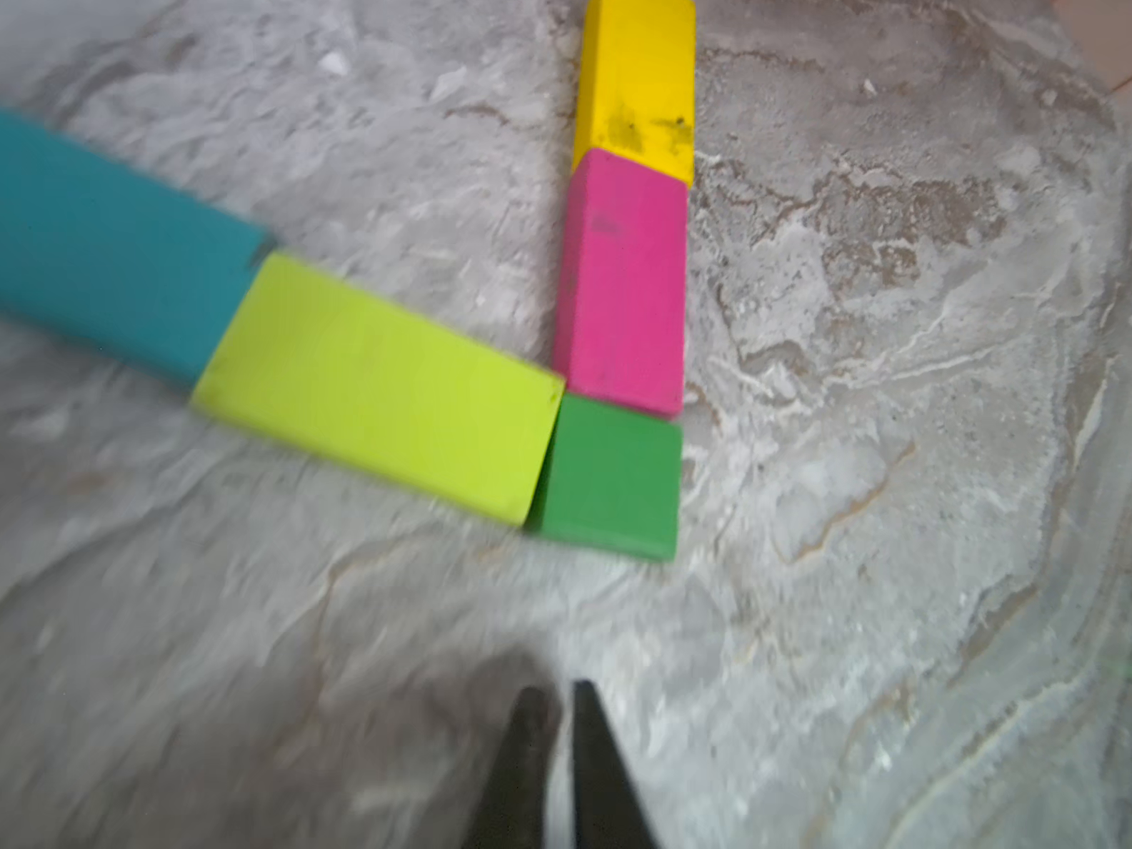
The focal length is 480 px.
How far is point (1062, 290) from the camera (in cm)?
20.4
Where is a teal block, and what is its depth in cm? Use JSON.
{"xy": [20, 222], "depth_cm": 7.4}
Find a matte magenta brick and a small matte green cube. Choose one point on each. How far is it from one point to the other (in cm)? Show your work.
Matte magenta brick: pixel (620, 305), depth ≈ 10.9 cm
Small matte green cube: pixel (605, 502), depth ≈ 9.7 cm
Difference in the image plane ≈ 4.0 cm
Depth difference = 10.9 - 9.7 = 1.2 cm
Total distance = sqrt(difference in the image plane^2 + depth difference^2) = sqrt(4.0^2 + 1.2^2) = 4.2 cm
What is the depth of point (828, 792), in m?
0.12
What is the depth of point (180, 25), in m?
0.10
